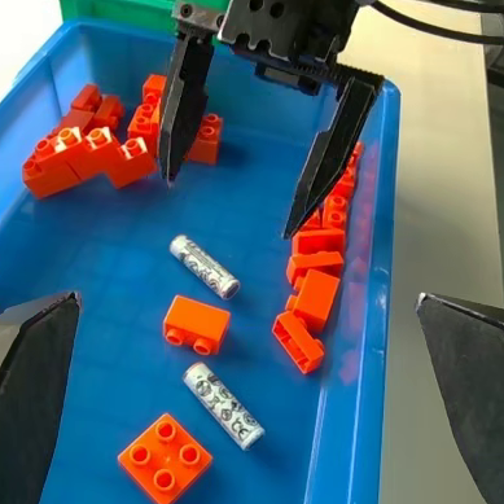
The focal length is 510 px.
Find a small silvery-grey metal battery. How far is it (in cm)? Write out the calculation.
Position in the image: (213, 393)
Opposite edges: (189, 368), (254, 440)
Span in pixels = √((254 − 189)² + (440 − 368)²) = 97 px
Physical span ≈ 4.4 cm
Depth = focal length × physical span / span in pixels = 510 × 4.4 / 97 = 23.1 cm
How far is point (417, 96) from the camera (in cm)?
42.9
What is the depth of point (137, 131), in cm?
32.9
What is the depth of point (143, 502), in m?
0.214
